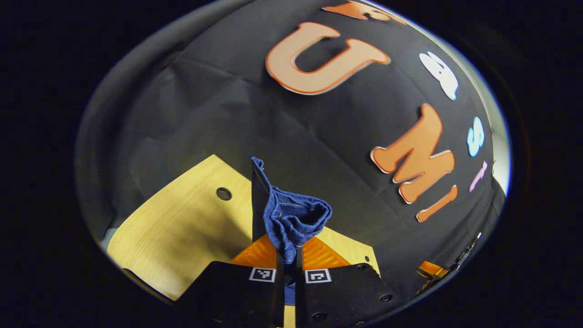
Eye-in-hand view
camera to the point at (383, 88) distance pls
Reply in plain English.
The camera is separated from the point at (383, 88) by 276 millimetres.
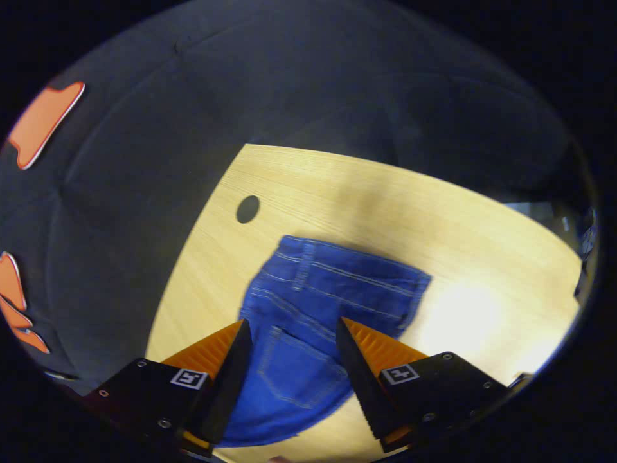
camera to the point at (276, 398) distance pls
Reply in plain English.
The camera is separated from the point at (276, 398) by 184 millimetres.
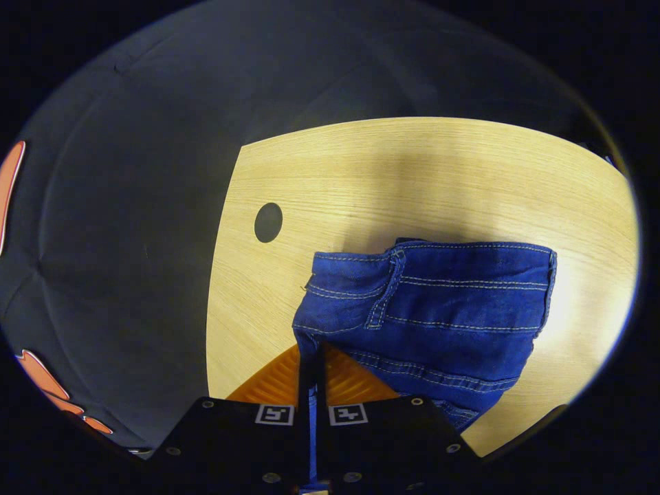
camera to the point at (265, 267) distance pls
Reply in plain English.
The camera is separated from the point at (265, 267) by 287 millimetres.
